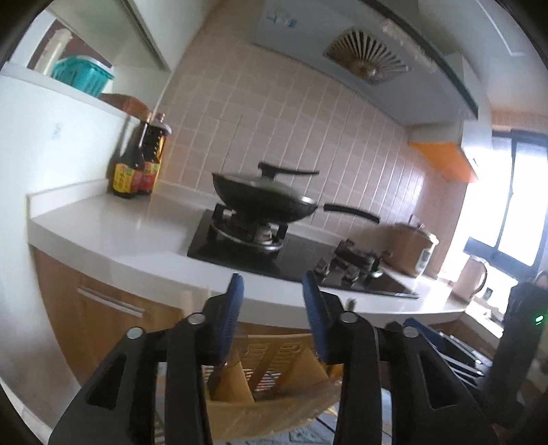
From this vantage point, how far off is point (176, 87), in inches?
25.9
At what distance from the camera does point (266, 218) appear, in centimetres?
53.7
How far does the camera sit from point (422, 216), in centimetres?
112.4
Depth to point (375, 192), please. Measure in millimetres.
992
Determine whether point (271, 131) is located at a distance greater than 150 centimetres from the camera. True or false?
False.
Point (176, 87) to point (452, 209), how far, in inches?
68.7
